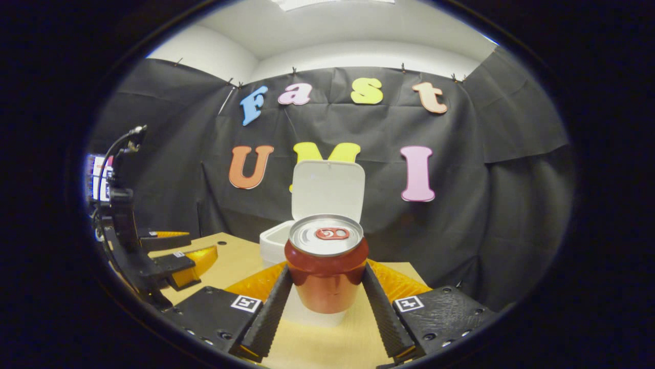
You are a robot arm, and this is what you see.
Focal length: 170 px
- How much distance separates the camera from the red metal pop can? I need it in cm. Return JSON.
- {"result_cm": 9.5}
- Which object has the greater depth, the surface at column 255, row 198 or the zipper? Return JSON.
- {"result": null}
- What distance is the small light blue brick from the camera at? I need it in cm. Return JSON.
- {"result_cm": null}
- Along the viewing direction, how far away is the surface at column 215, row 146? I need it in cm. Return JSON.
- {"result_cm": 93.6}
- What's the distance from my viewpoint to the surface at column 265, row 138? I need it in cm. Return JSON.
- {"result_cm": 90.0}
